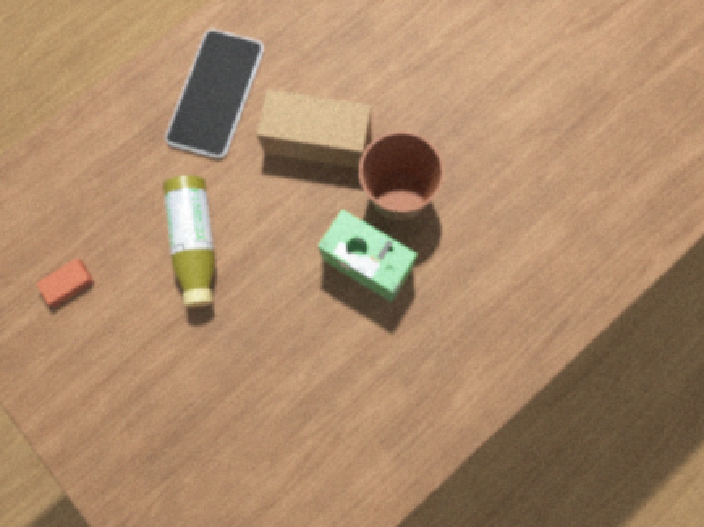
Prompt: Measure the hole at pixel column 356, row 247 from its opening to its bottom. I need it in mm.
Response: 21

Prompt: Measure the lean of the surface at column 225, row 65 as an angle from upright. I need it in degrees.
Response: 90

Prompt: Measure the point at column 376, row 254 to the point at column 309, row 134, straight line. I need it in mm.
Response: 154

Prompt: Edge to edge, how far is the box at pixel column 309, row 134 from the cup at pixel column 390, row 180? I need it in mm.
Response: 12

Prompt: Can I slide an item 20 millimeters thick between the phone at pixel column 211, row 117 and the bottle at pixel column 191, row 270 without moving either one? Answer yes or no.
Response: Yes

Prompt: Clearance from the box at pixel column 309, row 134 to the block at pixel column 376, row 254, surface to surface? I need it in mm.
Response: 70

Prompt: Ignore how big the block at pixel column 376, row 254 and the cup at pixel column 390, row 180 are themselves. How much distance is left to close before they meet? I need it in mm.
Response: 22

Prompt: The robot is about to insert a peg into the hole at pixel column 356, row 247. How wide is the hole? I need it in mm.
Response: 23

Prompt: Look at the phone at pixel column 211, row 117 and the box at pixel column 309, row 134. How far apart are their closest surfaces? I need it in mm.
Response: 35

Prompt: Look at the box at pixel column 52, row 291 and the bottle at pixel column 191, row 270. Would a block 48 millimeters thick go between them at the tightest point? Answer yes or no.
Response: Yes

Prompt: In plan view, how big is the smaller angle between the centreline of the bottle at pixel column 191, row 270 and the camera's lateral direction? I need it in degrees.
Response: 80

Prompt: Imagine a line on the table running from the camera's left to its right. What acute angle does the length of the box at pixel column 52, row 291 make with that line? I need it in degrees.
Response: 34

